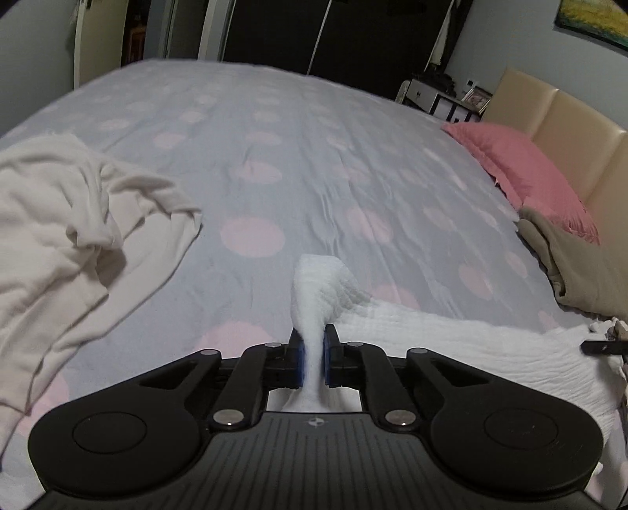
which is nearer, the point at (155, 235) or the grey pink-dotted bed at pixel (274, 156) the point at (155, 235)
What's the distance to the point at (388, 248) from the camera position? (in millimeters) 392 mm
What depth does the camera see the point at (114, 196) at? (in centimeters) 25.2 cm
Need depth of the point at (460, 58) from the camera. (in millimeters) 1658 mm
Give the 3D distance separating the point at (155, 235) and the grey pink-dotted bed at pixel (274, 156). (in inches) 11.4 in
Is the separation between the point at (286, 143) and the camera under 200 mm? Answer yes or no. no
